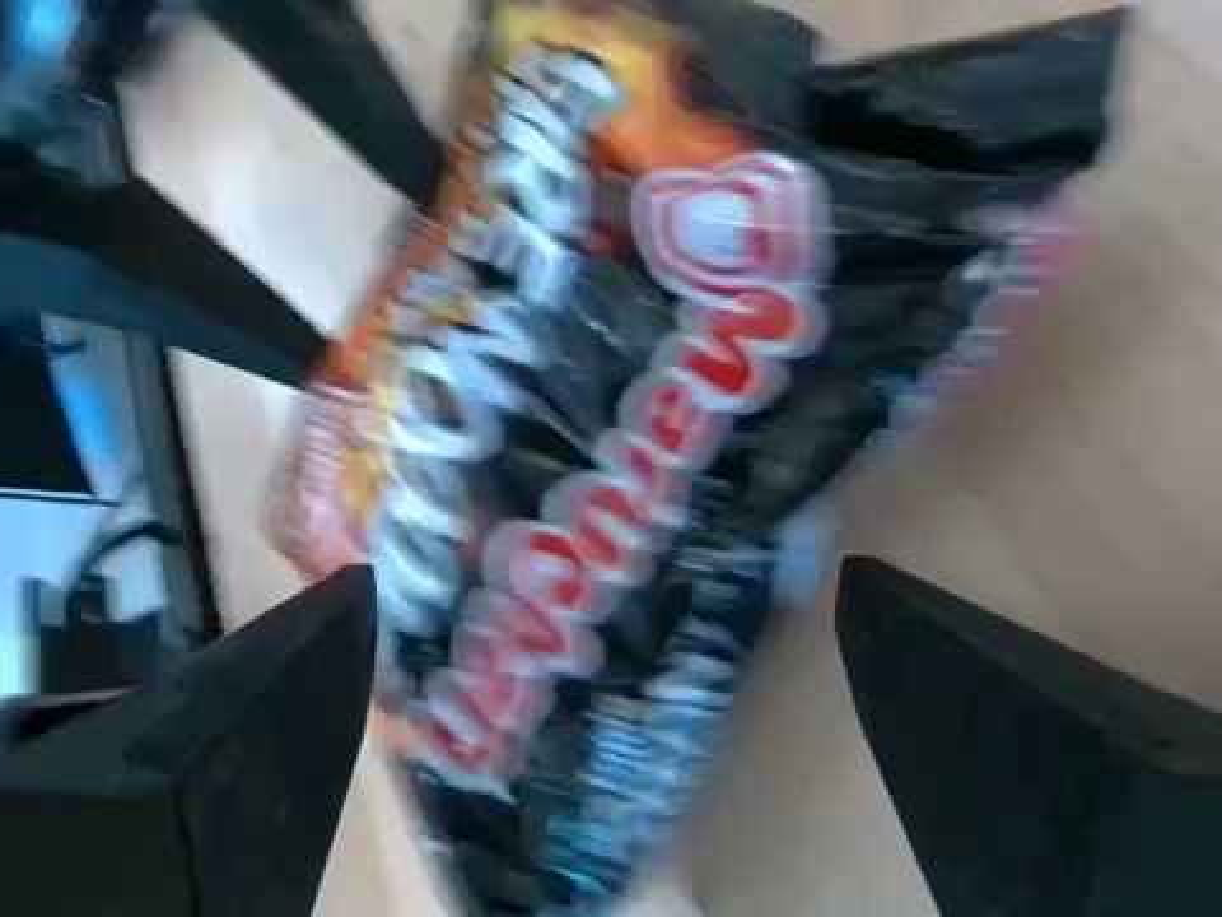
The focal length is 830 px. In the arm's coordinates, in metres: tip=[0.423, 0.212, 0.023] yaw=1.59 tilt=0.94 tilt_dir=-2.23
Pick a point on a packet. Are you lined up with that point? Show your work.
Packet: at (742, 238)
Spot straight below the gripper: (605, 597)
Error right in the picture: about 0.026 m
Error up in the picture: about 0.041 m
Picture right, in the arm's axes = (cos(yaw), sin(yaw)) = (cos(1.59), sin(1.59)) = (-0.019, 1.000)
Picture up, in the arm's axes = (-sin(yaw), cos(yaw)) = (-1.000, -0.019)
Move = error right * picture right + error up * picture up = 0.026 * (-0.019, 1.000) + 0.041 * (-1.000, -0.019) = (-0.041, 0.025) m
Target = tip + move = (0.423, 0.212) + (-0.041, 0.025) = (0.382, 0.237) m
Length of the move = sqrt((-0.041)^2 + 0.025^2) = 0.048 m
Lined up (within 0.02 m)? 0.048 >= 0.02, so no
